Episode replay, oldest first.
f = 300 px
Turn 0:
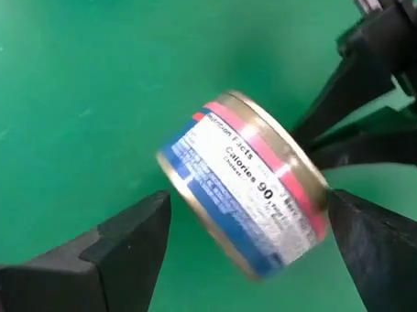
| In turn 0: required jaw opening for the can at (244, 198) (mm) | 43 |
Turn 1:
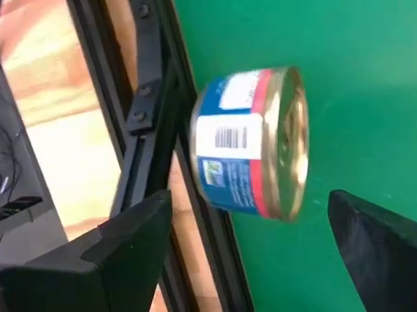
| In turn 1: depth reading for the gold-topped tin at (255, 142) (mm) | 135 |
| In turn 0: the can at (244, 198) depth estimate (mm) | 103 |
